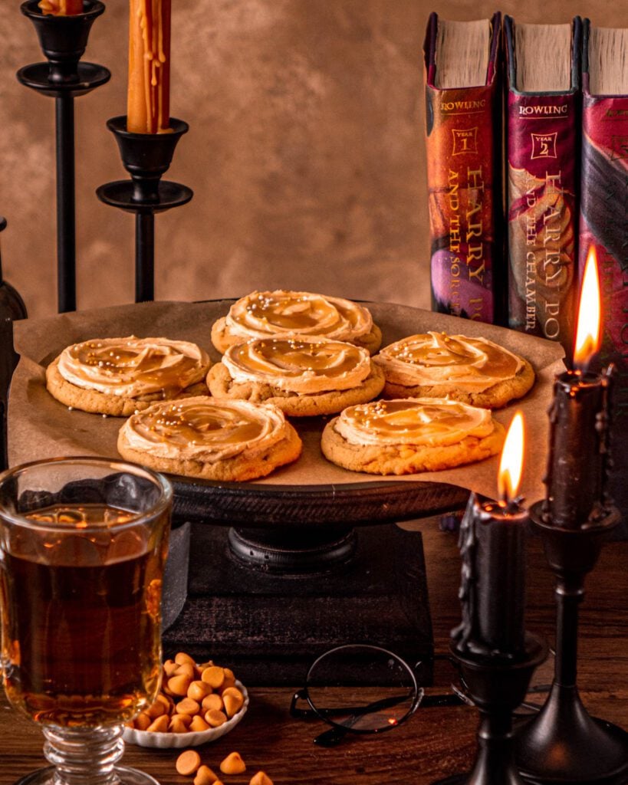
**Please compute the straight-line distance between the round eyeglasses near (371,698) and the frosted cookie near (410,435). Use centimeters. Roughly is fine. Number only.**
12

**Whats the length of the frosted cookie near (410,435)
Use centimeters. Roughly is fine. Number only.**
8

